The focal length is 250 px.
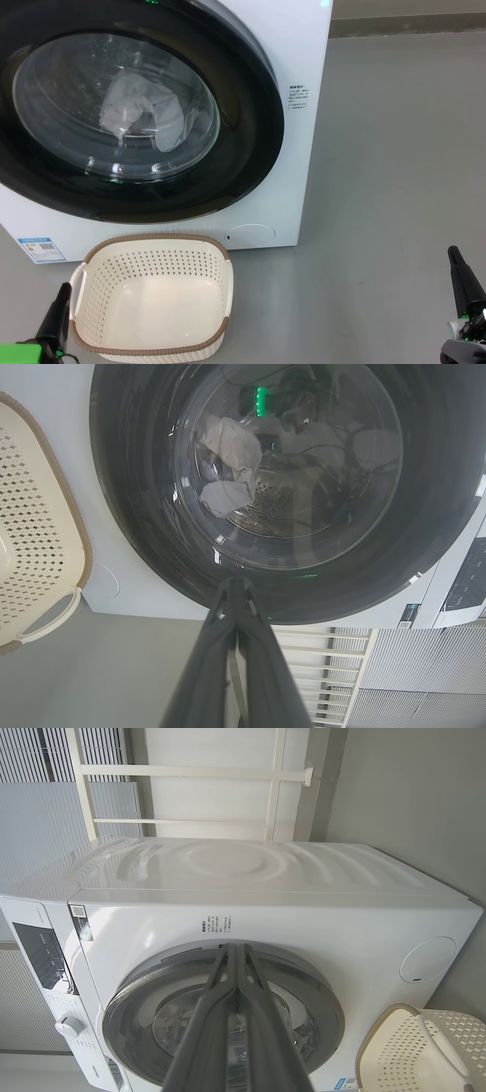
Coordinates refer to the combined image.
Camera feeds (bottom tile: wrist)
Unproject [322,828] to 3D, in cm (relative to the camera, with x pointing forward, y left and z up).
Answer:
(100.1, -32.0, 32.6)

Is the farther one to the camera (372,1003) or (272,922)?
(372,1003)

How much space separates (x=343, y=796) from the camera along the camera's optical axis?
35.36 inches

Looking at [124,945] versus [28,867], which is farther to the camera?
[28,867]

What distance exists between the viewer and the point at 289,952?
1.301 ft

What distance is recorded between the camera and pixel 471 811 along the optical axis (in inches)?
17.27

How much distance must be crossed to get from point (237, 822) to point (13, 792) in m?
1.024

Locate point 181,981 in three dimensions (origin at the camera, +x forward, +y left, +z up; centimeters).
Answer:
(39.3, 9.8, -11.5)

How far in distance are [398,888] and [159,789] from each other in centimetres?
99.8

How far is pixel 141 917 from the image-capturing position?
0.367m

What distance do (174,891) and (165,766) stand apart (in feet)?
2.676

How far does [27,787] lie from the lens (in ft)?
3.321

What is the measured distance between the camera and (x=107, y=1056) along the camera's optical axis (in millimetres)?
532

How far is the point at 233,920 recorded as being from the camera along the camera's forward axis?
378 mm

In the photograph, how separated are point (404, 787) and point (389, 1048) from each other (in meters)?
0.605

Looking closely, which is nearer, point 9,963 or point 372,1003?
point 372,1003

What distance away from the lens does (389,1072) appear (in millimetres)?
541
